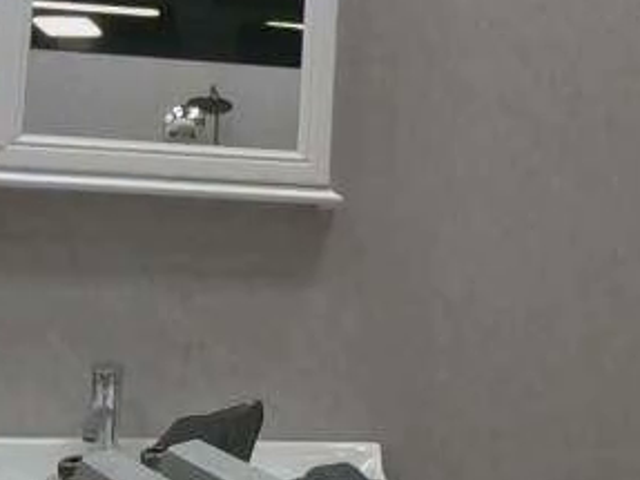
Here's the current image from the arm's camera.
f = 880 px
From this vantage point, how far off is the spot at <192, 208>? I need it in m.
1.35
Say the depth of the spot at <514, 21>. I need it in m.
1.38
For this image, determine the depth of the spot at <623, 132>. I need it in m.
1.39
